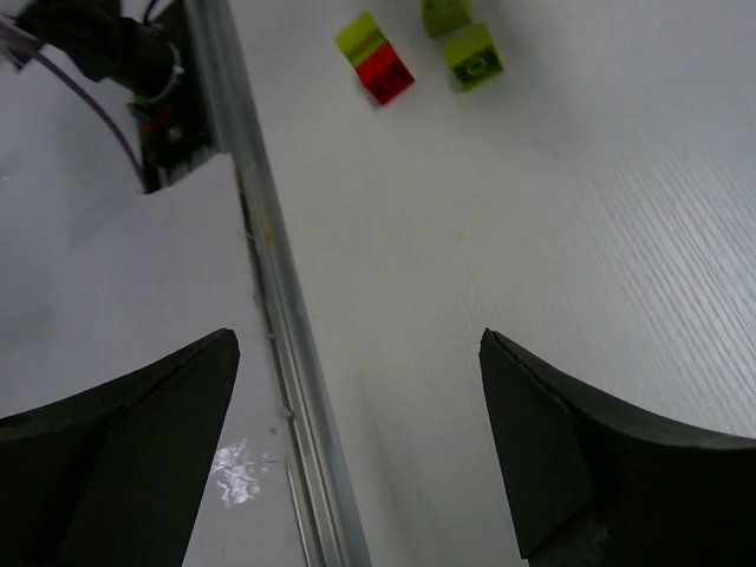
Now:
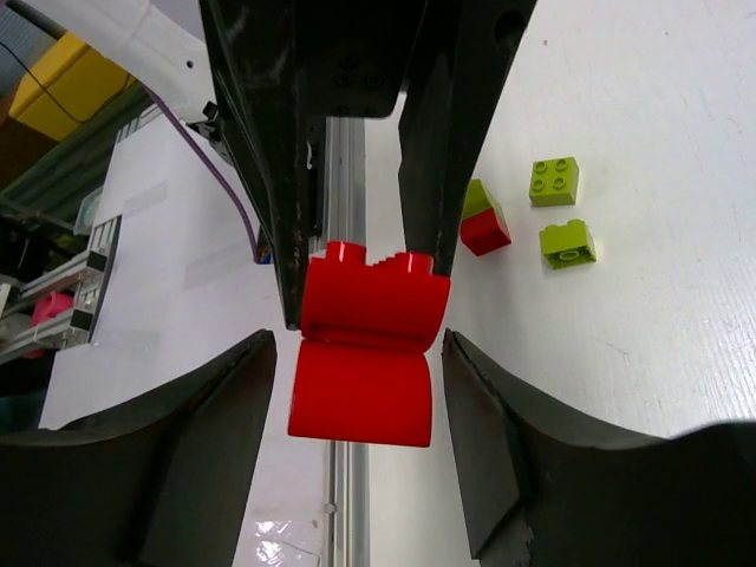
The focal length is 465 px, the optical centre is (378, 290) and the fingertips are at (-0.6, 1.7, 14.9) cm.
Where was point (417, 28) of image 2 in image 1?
out of view
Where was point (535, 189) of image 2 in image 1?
[428, 14]
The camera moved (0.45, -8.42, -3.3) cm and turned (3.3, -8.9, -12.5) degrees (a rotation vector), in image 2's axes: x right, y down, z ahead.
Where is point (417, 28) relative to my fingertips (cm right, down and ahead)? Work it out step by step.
In image 1: out of view, so can't triangulate
Estimated depth ≈ 13.7 cm
Right of the camera = (x - centre x) · depth / focal length = (417 - 378) · 13.7 / 465 = 1.1 cm
Down from the camera = (y - centre y) · depth / focal length = (28 - 290) · 13.7 / 465 = -7.7 cm
From the fingertips = (right, down, depth) - fingertips = (1.1, -7.7, 13.7) - (-0.6, 1.7, 14.9) = (1.7, -9.4, -1.2) cm
Would the fingertips close on that exact spot? no
